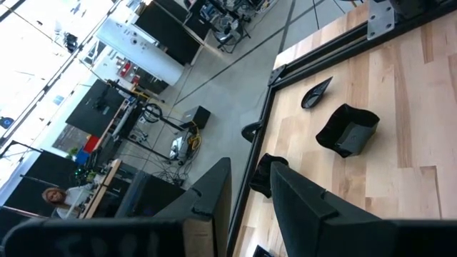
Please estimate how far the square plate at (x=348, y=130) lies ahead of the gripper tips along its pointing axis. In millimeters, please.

305 mm

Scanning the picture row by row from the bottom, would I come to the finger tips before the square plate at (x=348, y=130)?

yes

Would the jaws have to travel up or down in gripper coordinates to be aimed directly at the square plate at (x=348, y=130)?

down

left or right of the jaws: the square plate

right

